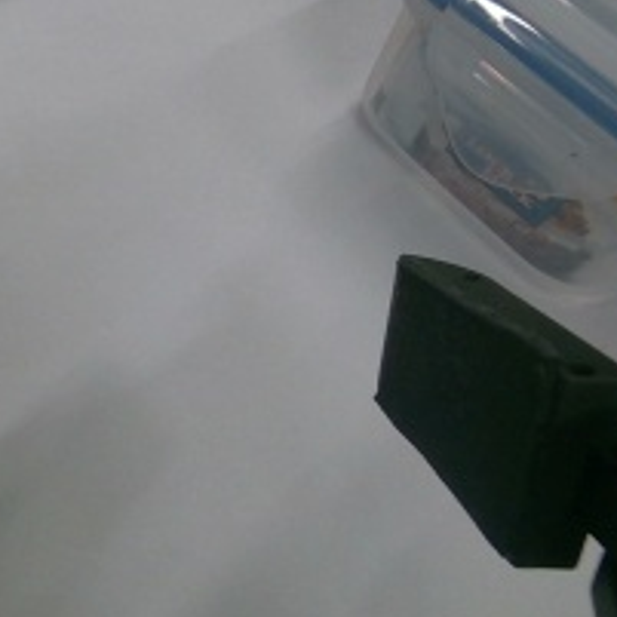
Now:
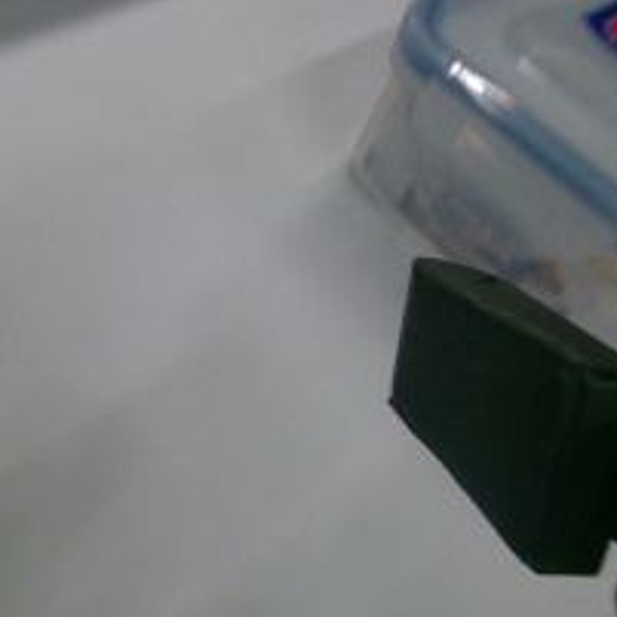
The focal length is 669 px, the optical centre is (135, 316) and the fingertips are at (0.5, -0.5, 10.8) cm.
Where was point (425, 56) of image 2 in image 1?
out of view
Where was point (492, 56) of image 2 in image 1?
out of view
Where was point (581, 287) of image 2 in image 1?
[607, 226]
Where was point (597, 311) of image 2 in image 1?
out of view
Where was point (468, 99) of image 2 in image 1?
[486, 30]
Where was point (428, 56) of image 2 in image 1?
out of view
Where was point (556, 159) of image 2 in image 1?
[582, 89]
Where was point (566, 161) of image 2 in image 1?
[593, 91]
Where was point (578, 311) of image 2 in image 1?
[602, 252]
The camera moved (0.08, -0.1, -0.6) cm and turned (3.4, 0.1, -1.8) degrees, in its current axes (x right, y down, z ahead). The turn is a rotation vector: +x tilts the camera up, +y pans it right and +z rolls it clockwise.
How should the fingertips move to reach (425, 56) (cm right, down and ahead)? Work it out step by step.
In image 1: out of view, so can't triangulate
Depth ≈ 14.6 cm
Right of the camera = (x − centre x) × depth / focal length = (425 − 135) × 14.6 / 669 = 6.3 cm
Down from the camera = (y − centre y) × depth / focal length = (56 − 316) × 14.6 / 669 = -5.7 cm
From the fingertips = (right, down, depth) − fingertips = (6.3, -5.7, 14.6) − (0.5, -0.5, 10.8) = (5.8, -5.2, 3.8) cm
Between the fingers? no
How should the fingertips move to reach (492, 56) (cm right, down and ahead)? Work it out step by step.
In image 1: out of view, so can't triangulate
Depth ≈ 14.7 cm
Right of the camera = (x − centre x) × depth / focal length = (492 − 135) × 14.7 / 669 = 7.8 cm
Down from the camera = (y − centre y) × depth / focal length = (56 − 316) × 14.7 / 669 = -5.7 cm
From the fingertips = (right, down, depth) − fingertips = (7.8, -5.7, 14.7) − (0.5, -0.5, 10.8) = (7.3, -5.2, 3.9) cm
Between the fingers? no
